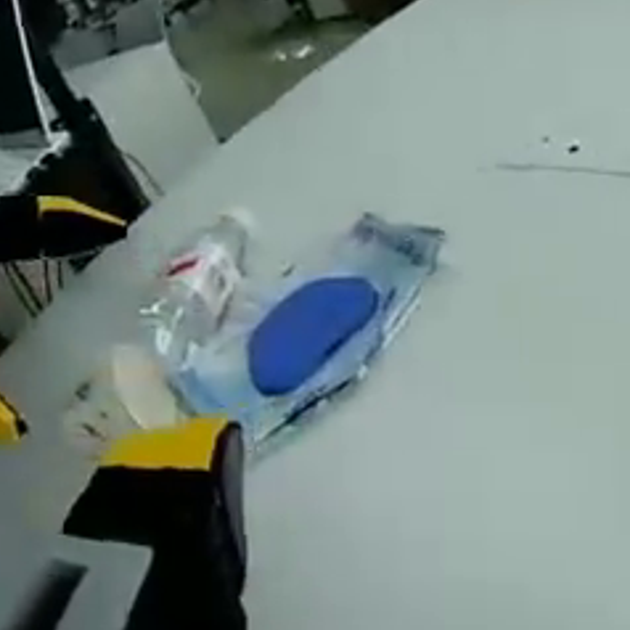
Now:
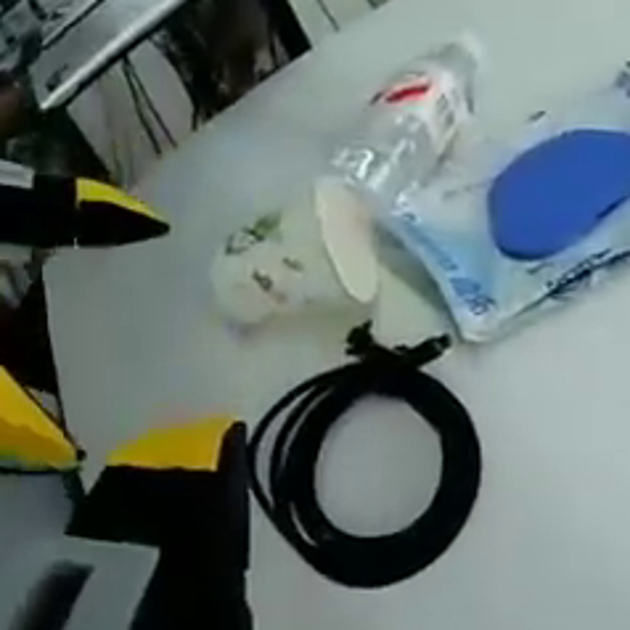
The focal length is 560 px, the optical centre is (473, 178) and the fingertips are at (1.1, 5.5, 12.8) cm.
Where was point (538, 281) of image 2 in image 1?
[279, 413]
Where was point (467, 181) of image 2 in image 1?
[234, 334]
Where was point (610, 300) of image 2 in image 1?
[339, 422]
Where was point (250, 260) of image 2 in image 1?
[79, 414]
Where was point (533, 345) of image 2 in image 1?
[282, 463]
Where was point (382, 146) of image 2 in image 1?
[166, 315]
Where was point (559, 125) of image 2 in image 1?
[304, 277]
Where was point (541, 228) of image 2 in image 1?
[285, 368]
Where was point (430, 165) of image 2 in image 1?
[208, 324]
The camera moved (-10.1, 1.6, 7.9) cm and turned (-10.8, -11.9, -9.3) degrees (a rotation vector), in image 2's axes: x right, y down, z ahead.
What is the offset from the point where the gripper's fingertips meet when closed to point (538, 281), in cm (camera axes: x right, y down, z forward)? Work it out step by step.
In image 1: (279, 413)
Lens distortion: too large to triangulate
Depth ≈ 27.1 cm
Right of the camera = (x - centre x) * depth / focal length = (538 - 473) * 27.1 / 560 = 3.1 cm
Down from the camera = (y - centre y) * depth / focal length = (281 - 178) * 27.1 / 560 = 5.0 cm
From the fingertips = (right, down, depth) - fingertips = (3.1, 5.0, 27.1) - (1.1, 5.5, 12.8) = (2.0, -0.5, 14.3) cm
Between the fingers? no
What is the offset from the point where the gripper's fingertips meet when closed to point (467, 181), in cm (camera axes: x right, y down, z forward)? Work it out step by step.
In image 1: (234, 334)
Lens distortion: too large to triangulate
Depth ≈ 34.3 cm
Right of the camera = (x - centre x) * depth / focal length = (467 - 473) * 34.3 / 560 = -0.4 cm
Down from the camera = (y - centre y) * depth / focal length = (181 - 178) * 34.3 / 560 = 0.2 cm
From the fingertips = (right, down, depth) - fingertips = (-0.4, 0.2, 34.3) - (1.1, 5.5, 12.8) = (-1.5, -5.3, 21.5) cm
Between the fingers? no
